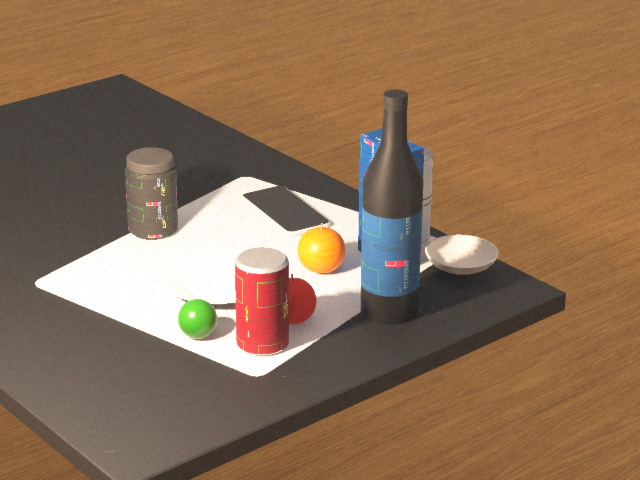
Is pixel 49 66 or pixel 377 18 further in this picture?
pixel 377 18

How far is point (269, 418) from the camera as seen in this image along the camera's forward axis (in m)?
1.824

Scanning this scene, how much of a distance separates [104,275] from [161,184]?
0.510 ft

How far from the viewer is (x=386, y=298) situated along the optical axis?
6.580ft

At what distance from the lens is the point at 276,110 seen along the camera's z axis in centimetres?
455.6

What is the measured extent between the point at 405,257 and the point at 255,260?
19.9 cm

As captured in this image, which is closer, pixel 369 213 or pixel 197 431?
pixel 197 431

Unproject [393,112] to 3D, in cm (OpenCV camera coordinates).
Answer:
(9.0, -15.5, 191.7)

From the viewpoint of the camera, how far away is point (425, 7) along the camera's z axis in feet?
17.769

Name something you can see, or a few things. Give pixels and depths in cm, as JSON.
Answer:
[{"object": "can", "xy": [262, 301], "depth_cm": 190.8}, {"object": "ball", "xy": [197, 318], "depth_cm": 195.4}]

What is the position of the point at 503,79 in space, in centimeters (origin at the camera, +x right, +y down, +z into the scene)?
(55.9, -48.9, 479.6)

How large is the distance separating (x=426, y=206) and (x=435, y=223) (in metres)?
1.696

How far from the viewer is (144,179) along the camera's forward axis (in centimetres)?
218.5

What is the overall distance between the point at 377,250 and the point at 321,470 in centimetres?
105.2

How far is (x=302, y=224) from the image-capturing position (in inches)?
89.08

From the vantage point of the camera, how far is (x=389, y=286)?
78.64 inches

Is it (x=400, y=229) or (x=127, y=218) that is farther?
(x=127, y=218)

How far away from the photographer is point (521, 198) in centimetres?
402.7
